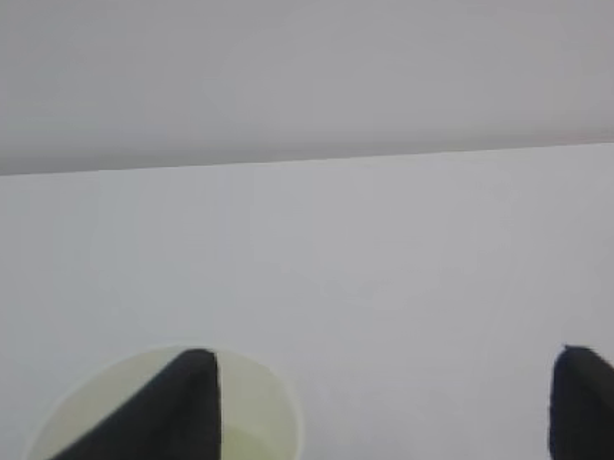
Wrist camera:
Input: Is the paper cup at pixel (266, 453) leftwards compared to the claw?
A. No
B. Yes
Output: B
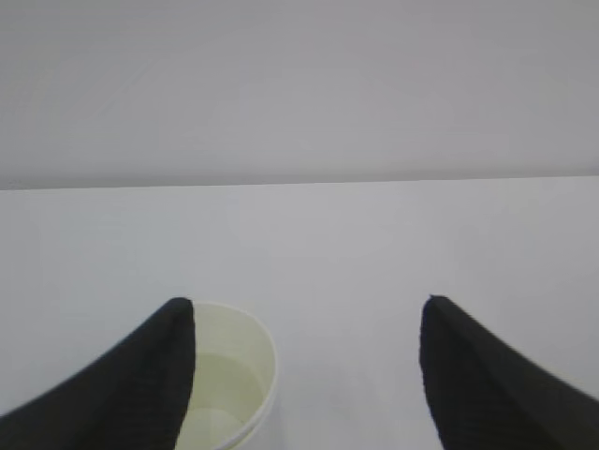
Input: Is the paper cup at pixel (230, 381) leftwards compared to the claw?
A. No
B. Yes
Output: B
